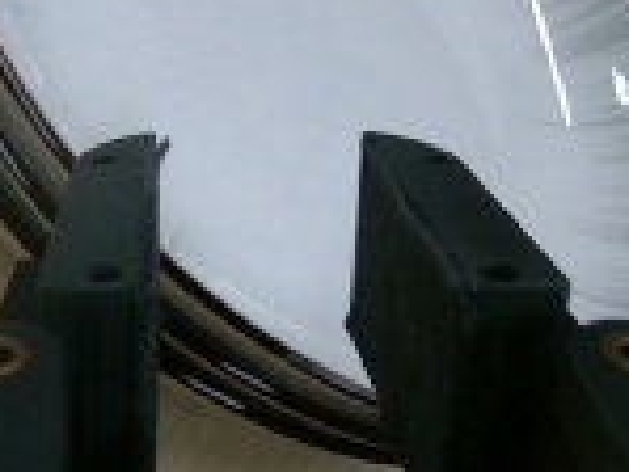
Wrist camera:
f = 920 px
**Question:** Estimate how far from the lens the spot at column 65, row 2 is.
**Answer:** 16.9 cm

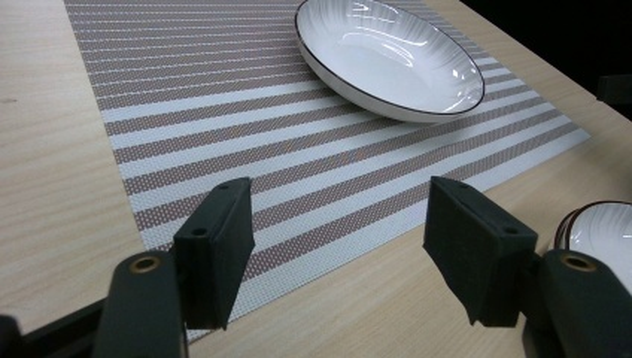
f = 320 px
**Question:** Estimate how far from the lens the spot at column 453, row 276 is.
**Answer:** 8.6 cm

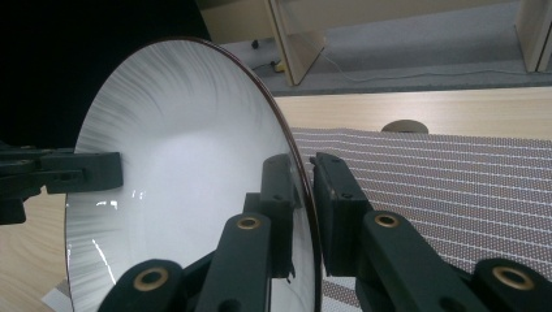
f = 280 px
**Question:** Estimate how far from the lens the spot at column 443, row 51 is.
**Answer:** 172.2 cm

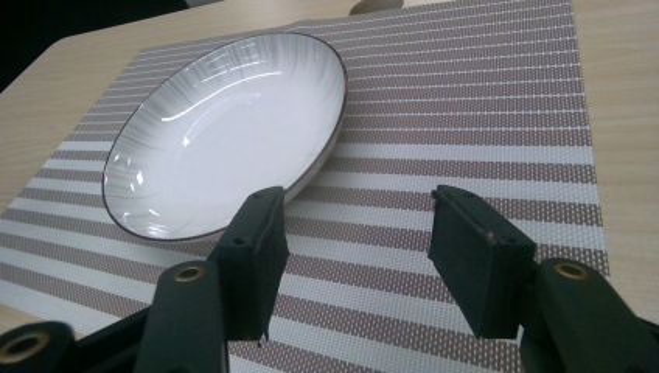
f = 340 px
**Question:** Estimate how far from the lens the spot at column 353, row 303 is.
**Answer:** 16.5 cm

